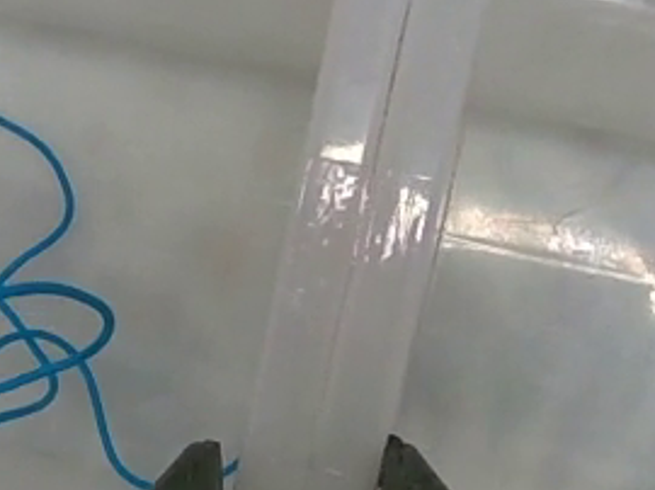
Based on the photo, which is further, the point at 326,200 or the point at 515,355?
the point at 515,355

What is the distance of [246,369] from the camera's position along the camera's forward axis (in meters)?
0.216

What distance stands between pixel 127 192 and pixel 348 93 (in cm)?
9.5

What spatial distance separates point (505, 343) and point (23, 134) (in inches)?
4.76

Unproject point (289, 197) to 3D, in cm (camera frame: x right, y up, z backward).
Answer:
(-0.9, 1.0, -21.7)

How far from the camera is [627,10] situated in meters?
0.139

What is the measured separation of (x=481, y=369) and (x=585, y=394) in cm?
2.3

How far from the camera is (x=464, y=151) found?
0.699ft

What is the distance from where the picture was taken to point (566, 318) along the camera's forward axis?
209 millimetres

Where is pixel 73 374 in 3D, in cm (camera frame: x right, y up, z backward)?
(-5.9, -3.0, -21.9)

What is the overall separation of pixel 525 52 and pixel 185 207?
9.0 centimetres

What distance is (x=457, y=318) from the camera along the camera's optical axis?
0.212 metres

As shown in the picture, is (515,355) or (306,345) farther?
(515,355)

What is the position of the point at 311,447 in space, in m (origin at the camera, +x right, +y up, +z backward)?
(-0.002, -0.030, -0.137)

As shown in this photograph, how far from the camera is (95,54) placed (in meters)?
0.223

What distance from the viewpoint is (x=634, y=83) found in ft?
0.552

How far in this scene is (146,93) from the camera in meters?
0.222

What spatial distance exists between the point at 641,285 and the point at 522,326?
0.088 feet

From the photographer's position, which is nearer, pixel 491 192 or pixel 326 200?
pixel 326 200

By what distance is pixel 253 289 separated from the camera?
0.217 m

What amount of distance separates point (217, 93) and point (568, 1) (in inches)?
3.93
